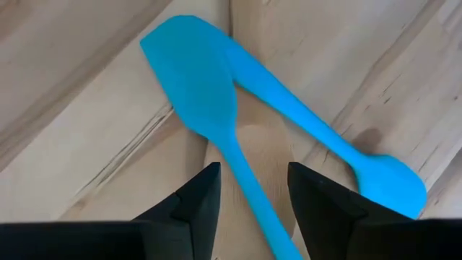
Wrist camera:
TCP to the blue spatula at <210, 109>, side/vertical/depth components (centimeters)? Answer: left by 2.4, then up by 2.2, then forward by 2.3
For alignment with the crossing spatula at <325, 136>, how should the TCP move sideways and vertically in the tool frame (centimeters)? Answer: right by 4.5, then up by 0.1
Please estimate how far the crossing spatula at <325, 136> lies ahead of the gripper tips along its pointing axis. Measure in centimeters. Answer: 3.8
